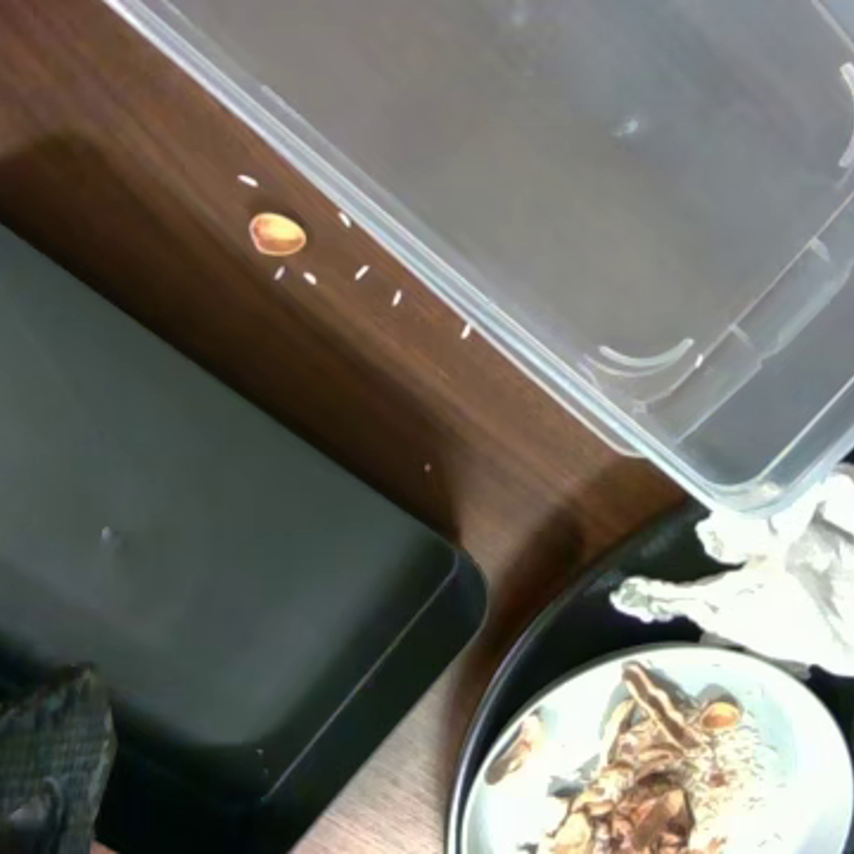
<question>Which vertical direction in the image should the gripper move in to avoid contact with the plate at column 781, row 715?</question>
<answer>Up.</answer>
<question>In this image, should the gripper shift left or right to widen the gap between itself and the round black tray at column 580, row 629?</question>
<answer>Left.</answer>
<question>Is the plate at column 781, row 715 positioned on the right of my jaws? Write 1 for yes and 0 for no.</question>
<answer>1</answer>
